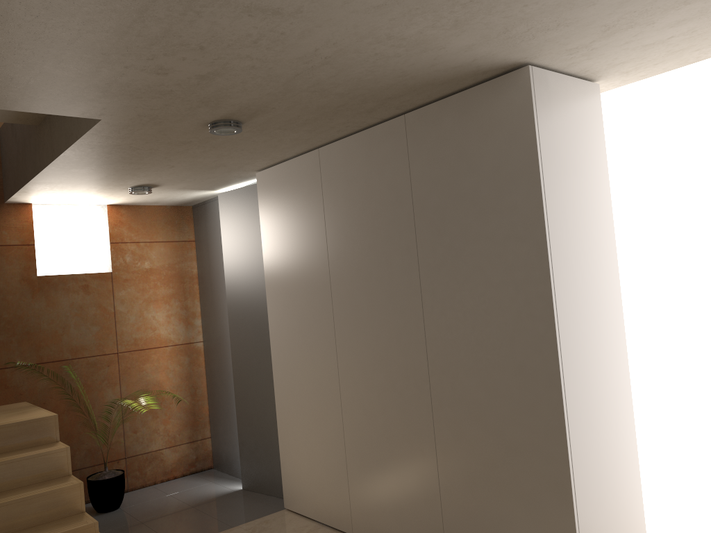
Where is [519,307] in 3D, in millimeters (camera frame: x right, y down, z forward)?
(753, 187, 2835)

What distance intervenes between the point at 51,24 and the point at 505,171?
192 centimetres

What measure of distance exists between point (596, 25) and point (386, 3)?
901 mm

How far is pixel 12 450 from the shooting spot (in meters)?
3.96

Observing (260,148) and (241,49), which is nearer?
(241,49)

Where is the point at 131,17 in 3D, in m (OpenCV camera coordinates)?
(-0.72, -0.80, 1.98)

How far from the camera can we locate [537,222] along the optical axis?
8.98ft

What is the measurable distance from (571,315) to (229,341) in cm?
346

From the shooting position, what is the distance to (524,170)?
2777 millimetres

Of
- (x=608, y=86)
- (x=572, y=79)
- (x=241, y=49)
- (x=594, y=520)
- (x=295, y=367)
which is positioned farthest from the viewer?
(x=295, y=367)

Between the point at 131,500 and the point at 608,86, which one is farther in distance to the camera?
the point at 131,500

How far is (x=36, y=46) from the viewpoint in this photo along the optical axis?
6.98ft

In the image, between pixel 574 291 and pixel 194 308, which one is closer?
pixel 574 291

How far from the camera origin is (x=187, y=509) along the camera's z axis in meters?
4.79

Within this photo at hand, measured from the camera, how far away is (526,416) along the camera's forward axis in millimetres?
2832

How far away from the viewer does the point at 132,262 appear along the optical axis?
5.55m

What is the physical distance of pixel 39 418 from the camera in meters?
4.08

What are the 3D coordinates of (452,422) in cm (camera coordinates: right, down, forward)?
(50, 81, 319)

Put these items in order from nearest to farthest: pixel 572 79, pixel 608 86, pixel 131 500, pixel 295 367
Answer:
pixel 572 79
pixel 608 86
pixel 295 367
pixel 131 500

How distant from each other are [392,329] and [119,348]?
300 cm

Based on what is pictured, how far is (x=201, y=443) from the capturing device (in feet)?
19.1

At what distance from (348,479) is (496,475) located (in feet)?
3.99

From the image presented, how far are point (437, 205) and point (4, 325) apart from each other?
3.70 meters
